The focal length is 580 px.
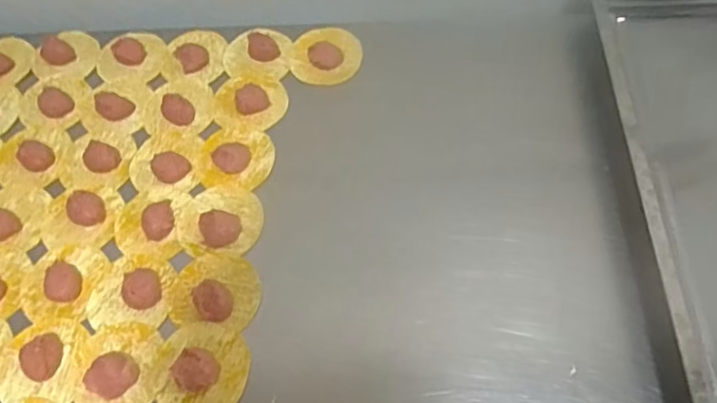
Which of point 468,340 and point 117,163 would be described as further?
point 117,163

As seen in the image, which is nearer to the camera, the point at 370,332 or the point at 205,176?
the point at 370,332

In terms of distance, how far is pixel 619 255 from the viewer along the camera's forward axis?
53.1 cm

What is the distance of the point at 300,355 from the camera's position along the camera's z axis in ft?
1.637

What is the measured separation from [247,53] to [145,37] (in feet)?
0.413

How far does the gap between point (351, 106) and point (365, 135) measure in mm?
39

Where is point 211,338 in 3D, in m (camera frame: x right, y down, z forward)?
(-0.129, 0.120, 0.505)

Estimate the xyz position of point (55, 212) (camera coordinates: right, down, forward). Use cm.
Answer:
(-30.2, 1.1, 57.6)

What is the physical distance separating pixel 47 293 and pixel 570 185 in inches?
20.11

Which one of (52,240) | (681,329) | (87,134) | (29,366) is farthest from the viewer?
(87,134)

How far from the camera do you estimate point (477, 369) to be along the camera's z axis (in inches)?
19.08

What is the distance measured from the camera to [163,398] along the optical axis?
0.484m

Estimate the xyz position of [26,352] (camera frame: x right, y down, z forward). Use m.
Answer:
(-0.284, 0.129, 0.493)

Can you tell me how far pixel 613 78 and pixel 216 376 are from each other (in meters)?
0.456

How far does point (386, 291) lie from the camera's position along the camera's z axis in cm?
53.1

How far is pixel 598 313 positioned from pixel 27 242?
53.7 centimetres

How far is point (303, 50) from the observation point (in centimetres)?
64.9

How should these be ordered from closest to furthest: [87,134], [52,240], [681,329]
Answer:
1. [681,329]
2. [52,240]
3. [87,134]

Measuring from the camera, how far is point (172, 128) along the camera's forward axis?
2.038 feet

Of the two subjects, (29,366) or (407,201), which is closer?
(29,366)

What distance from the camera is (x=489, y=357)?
1.607ft

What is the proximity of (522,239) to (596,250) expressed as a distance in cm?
6.7

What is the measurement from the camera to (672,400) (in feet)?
1.500
